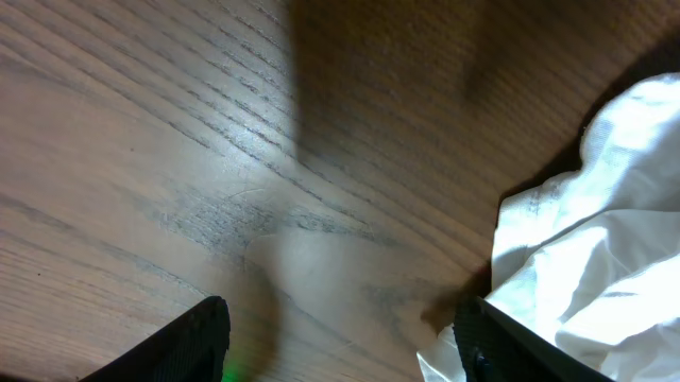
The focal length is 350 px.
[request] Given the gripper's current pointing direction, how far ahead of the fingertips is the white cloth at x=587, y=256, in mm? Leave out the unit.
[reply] 48
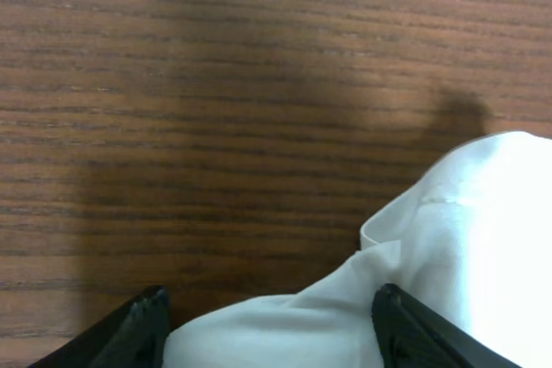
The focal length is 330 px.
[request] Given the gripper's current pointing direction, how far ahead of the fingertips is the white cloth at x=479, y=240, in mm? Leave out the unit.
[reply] 8
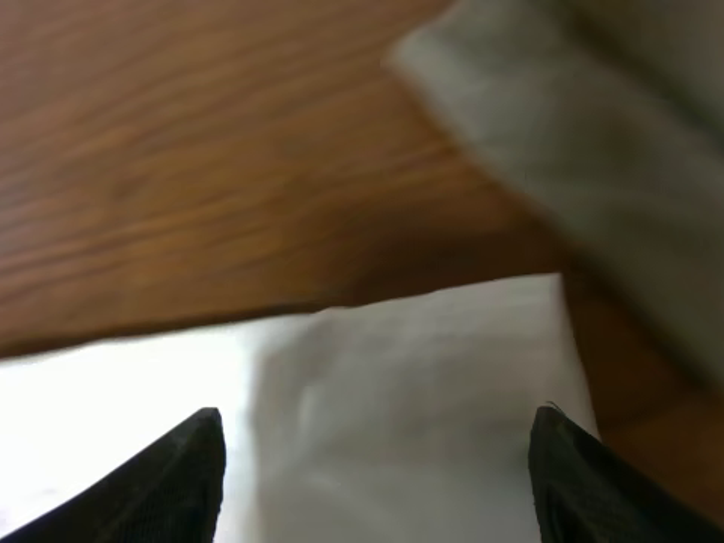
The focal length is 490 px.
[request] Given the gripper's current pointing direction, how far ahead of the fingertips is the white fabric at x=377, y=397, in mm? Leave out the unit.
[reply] 15
